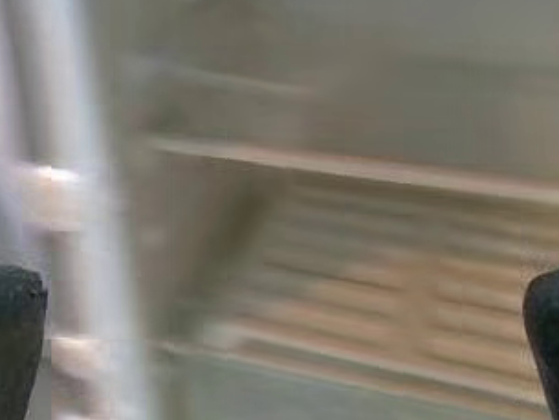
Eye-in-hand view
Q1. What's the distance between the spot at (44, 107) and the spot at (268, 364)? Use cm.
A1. 26.4cm

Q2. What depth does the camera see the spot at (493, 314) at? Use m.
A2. 0.584m

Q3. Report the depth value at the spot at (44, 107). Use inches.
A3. 15.9in

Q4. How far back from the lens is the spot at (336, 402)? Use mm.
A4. 569mm

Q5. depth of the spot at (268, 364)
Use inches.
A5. 22.1in

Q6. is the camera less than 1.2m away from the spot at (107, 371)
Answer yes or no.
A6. yes

